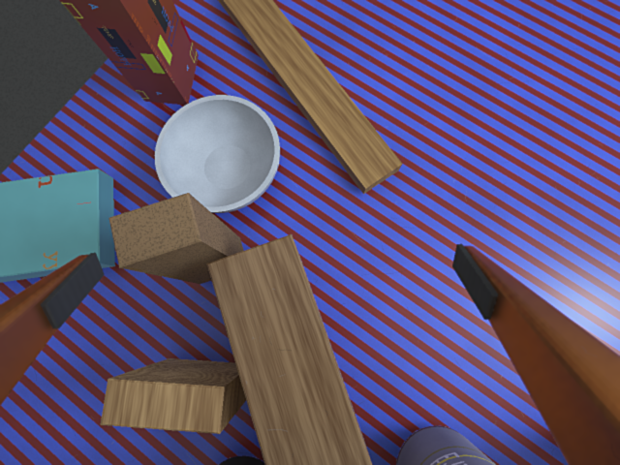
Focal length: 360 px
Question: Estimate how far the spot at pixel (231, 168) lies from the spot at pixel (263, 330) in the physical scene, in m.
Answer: 0.143 m

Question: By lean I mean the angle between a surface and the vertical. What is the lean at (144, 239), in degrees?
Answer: 90 degrees

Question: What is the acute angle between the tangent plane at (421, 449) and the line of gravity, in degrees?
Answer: 0 degrees

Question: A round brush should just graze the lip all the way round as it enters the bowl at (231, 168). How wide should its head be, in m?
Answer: 0.078 m

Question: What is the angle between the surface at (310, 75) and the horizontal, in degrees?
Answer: 0 degrees

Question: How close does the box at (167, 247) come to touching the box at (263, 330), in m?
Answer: 0.004 m

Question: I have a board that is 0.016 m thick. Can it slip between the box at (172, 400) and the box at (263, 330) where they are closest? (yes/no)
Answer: no

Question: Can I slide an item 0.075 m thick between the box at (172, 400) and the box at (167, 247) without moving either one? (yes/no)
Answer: no

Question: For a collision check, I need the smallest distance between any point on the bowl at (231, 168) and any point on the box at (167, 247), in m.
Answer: 0.013 m

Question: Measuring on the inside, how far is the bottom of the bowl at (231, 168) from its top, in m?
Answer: 0.027 m

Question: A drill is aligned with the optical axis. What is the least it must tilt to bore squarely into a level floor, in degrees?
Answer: 12 degrees

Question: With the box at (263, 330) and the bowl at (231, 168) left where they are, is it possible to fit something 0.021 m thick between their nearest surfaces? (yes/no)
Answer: yes

